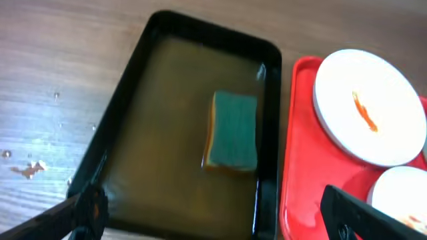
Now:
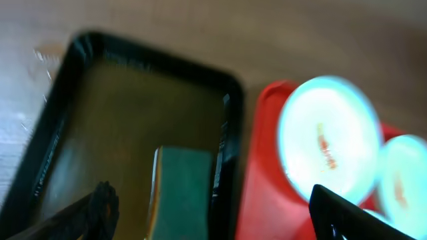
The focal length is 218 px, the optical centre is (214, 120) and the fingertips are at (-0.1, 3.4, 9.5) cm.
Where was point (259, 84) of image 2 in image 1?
[291, 60]
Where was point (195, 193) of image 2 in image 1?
[245, 126]
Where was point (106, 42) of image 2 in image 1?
[172, 21]
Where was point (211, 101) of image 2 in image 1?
[252, 69]
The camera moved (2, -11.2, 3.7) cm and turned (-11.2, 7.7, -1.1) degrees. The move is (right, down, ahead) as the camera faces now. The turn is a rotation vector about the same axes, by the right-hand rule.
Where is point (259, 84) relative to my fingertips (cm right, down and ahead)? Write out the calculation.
Same point in image 1: (291, 60)
Lens distortion: small
With the camera's turn undone = (291, 60) rotated by (11.2, -7.7, 1.1) degrees = (265, 16)
Parallax in y = 16 - 84 = -68 px
Pixels from centre = 16 - 120 = -104 px
Depth = (focal length * move down - pixels from centre * move ahead) / parallax = (218 * (-11.2) - (-104) * 3.7) / (-68) = (-2441.6 - (-384.8)) / (-68) = -2056.8 / (-68) = 30.2 cm
Right of the camera = (x - centre x) * depth / focal length = (259 - 214) * 30.2 / 218 = 6.2 cm
Down from the camera = (y - centre y) * depth / focal length = (84 - 120) * 30.2 / 218 = -5.0 cm
From the fingertips = (right, down, depth) - fingertips = (6.2, -5.0, 30.2) - (-0.1, 3.4, 9.5) = (6.3, -8.4, 20.7) cm
Is that point where the fingertips would close? no
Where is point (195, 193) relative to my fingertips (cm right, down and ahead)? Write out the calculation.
Same point in image 1: (245, 126)
Lens distortion: small
With the camera's turn undone = (245, 126) rotated by (11.2, -7.7, 1.1) degrees = (216, 83)
Parallax in y = 83 - 193 = -110 px
Pixels from centre = 83 - 120 = -37 px
Depth = (focal length * move down - pixels from centre * move ahead) / parallax = (218 * (-11.2) - (-37) * 3.7) / (-110) = (-2441.6 - (-136.9)) / (-110) = -2304.7 / (-110) = 21.0 cm
Right of the camera = (x - centre x) * depth / focal length = (195 - 214) * 21.0 / 218 = -1.8 cm
Down from the camera = (y - centre y) * depth / focal length = (193 - 120) * 21.0 / 218 = 7.0 cm
From the fingertips = (right, down, depth) - fingertips = (-1.8, 7.0, 21.0) - (-0.1, 3.4, 9.5) = (-1.7, 3.6, 11.5) cm
Is that point where the fingertips would close? no
